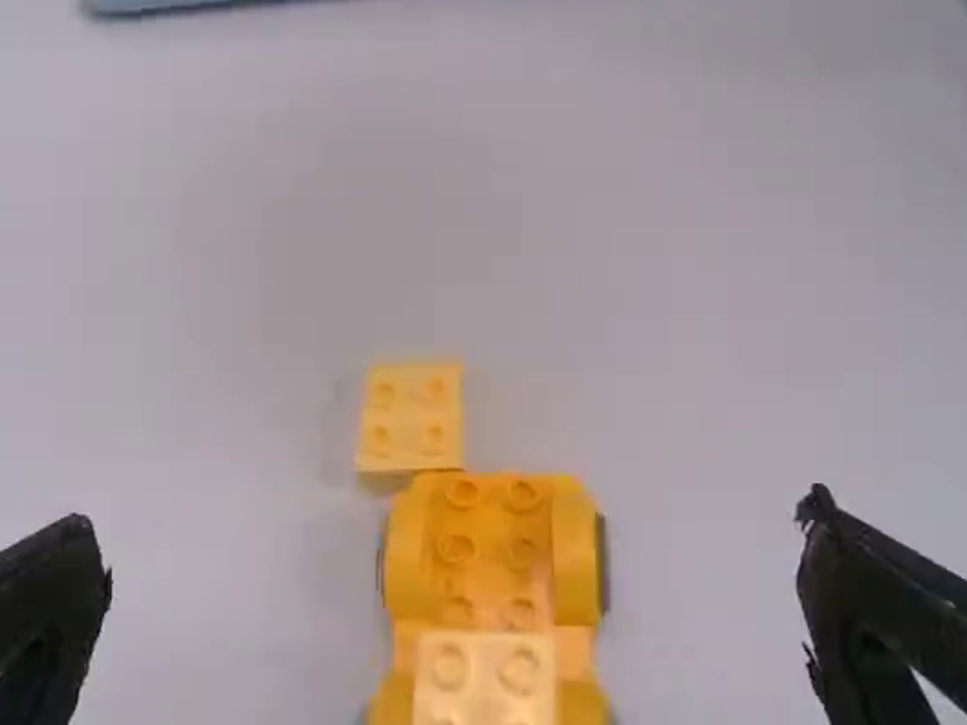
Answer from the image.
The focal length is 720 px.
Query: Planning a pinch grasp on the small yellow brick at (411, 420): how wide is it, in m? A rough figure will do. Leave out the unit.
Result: 0.03
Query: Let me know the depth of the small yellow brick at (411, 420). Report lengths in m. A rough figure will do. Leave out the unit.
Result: 0.23
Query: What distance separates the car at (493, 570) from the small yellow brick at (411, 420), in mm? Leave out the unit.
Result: 54
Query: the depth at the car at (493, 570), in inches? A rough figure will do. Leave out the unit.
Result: 8
